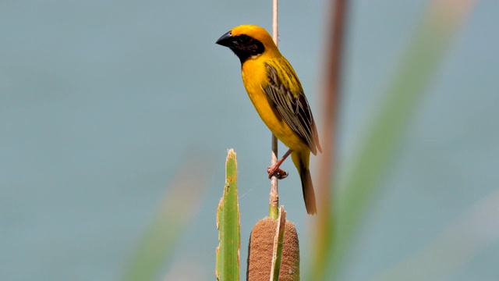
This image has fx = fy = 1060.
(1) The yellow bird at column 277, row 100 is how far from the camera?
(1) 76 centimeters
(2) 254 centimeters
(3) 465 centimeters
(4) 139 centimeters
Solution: (1)
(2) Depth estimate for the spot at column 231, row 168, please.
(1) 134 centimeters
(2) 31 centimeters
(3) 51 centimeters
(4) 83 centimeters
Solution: (3)
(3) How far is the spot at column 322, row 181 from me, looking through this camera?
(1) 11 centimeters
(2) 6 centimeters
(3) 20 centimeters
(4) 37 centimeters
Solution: (4)
